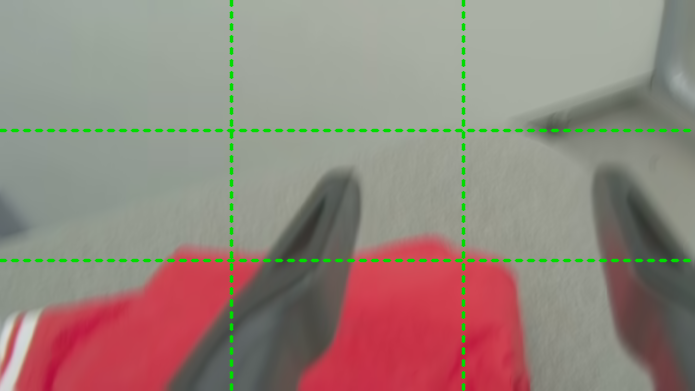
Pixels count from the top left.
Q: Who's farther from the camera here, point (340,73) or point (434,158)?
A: point (340,73)
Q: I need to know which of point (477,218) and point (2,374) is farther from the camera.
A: point (477,218)
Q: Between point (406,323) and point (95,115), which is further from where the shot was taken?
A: point (95,115)
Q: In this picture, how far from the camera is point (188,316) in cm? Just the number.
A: 23.2
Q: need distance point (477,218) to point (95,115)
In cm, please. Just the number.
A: 47.2
